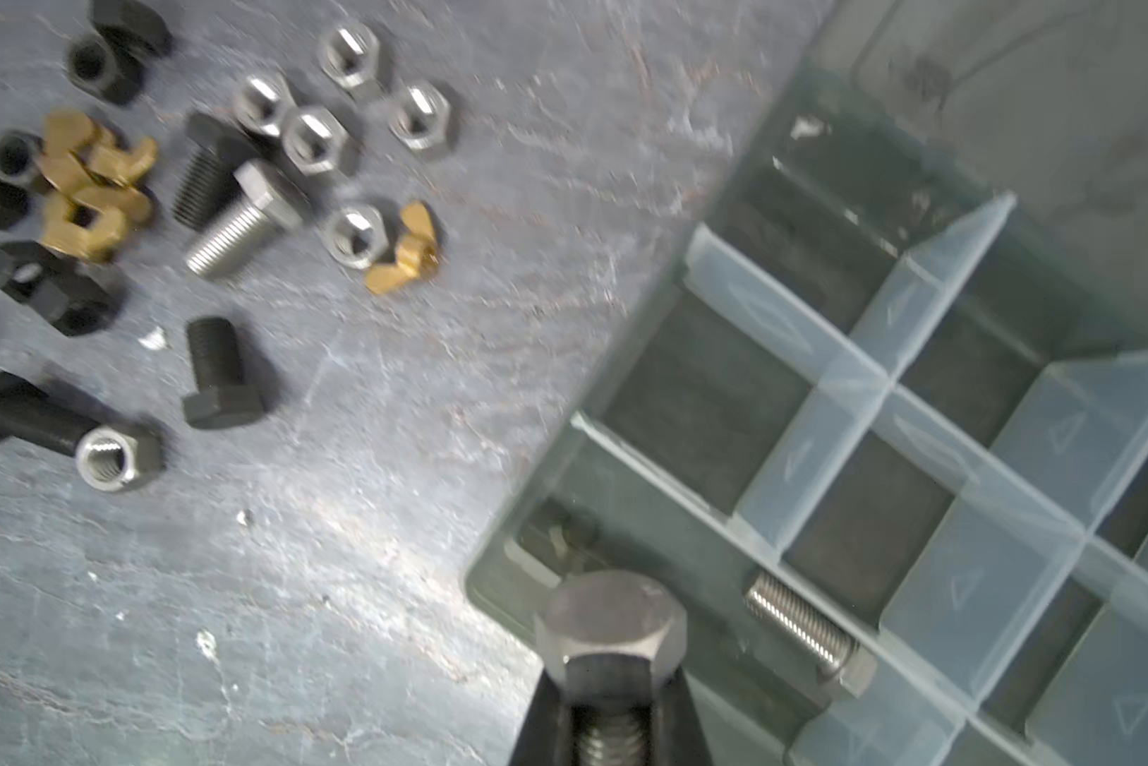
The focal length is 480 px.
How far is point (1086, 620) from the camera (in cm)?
19.7
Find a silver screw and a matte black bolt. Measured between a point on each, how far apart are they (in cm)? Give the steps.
Silver screw: at (269, 210), depth ≈ 18.5 cm
Matte black bolt: at (227, 404), depth ≈ 18.4 cm
Gap across the image ≈ 7.2 cm
Depth gap = 18.5 - 18.4 = 0.1 cm
Straight-line distance = sqrt(gap across the image^2 + depth gap^2) = sqrt(7.2^2 + 0.1^2) = 7.2 cm
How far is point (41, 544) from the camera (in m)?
0.21
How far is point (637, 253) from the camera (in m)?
0.20
